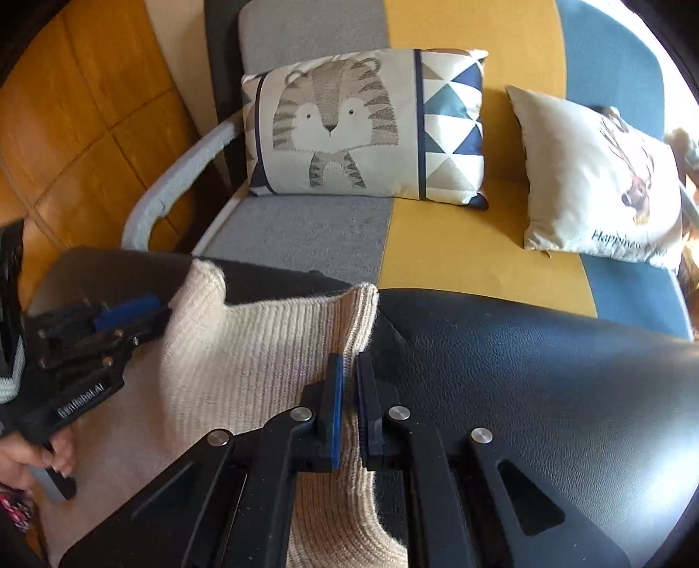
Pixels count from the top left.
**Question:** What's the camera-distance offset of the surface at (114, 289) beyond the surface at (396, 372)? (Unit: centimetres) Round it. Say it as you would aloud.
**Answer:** Nine centimetres

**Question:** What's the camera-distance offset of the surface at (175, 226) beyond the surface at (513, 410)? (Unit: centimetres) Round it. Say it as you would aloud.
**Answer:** Eighty centimetres

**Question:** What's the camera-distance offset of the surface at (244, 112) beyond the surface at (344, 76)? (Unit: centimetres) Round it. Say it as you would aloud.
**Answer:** Ten centimetres

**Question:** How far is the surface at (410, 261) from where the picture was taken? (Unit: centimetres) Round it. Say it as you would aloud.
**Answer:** Forty-one centimetres

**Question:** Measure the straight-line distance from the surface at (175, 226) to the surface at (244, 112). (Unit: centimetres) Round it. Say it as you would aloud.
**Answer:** Sixty-five centimetres

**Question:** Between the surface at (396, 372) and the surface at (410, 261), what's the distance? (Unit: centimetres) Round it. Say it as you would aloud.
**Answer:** Thirty centimetres

